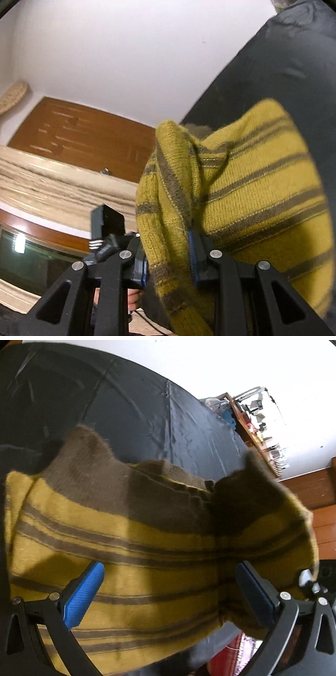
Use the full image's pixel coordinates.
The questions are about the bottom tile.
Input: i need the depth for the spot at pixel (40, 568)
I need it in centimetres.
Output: 9.3 centimetres.
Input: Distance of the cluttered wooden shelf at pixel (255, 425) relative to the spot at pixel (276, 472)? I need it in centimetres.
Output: 103.9 centimetres.
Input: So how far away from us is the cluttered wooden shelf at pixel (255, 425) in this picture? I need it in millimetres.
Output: 1435 millimetres.
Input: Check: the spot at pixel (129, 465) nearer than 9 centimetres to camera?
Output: No.
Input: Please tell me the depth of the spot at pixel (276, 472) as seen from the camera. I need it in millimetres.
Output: 2078 millimetres.
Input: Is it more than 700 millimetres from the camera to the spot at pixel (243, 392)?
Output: Yes.
